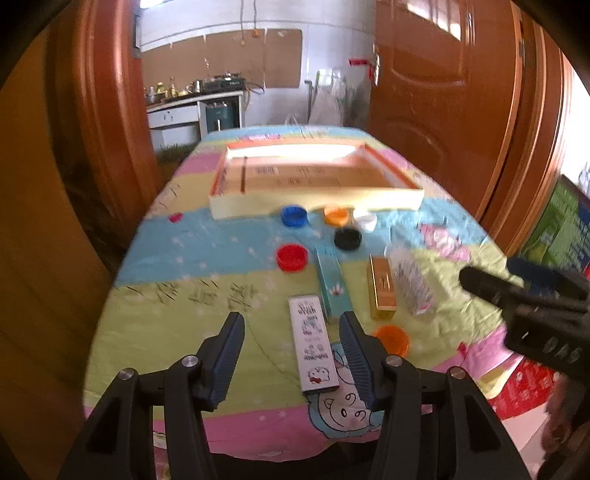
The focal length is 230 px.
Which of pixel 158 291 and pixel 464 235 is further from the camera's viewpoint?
pixel 464 235

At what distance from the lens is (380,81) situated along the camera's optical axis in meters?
0.807

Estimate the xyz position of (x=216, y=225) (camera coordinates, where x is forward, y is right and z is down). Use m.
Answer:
(0.262, -0.093, -0.040)

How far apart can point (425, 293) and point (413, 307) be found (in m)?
0.017

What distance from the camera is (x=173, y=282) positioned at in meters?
0.195

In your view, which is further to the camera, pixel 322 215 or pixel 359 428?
pixel 322 215

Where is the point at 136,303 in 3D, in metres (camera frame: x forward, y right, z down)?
(0.174, -0.147, 0.042)

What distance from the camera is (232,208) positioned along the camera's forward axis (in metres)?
0.263

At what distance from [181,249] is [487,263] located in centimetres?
39.7

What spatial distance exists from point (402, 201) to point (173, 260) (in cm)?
30.5

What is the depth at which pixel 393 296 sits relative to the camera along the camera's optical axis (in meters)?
0.174

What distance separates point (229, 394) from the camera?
0.131 metres

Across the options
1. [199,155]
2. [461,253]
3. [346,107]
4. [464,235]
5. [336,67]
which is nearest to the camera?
[461,253]

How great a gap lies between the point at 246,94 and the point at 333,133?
1589 mm

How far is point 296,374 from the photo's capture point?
0.478ft

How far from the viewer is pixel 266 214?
0.277m

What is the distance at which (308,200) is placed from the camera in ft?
0.894

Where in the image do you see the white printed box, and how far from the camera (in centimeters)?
[313, 343], 15.3 centimeters
